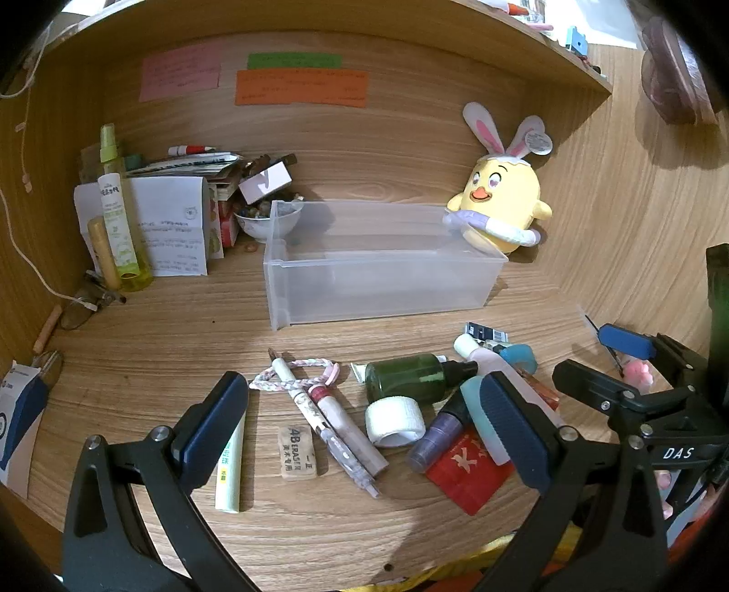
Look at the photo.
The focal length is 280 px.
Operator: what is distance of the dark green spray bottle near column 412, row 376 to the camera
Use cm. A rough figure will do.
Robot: Around 19 cm.
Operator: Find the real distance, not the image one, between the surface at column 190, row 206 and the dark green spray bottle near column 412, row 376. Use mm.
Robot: Roughly 299 mm.
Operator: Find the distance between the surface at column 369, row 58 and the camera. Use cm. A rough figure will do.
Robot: 33 cm.
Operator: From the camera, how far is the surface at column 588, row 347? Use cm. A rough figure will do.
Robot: It's 29 cm away.
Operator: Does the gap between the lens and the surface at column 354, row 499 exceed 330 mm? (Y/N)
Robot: N.
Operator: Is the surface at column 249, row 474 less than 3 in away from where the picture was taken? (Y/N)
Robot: N.
